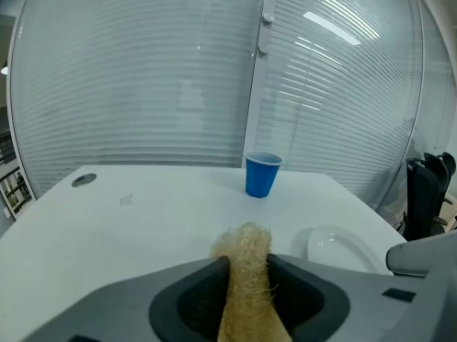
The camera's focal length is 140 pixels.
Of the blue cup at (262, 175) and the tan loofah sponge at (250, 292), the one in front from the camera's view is the tan loofah sponge.
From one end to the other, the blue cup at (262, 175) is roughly 90 mm.
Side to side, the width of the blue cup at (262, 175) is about 54 mm.
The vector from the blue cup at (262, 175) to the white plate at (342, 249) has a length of 177 mm.
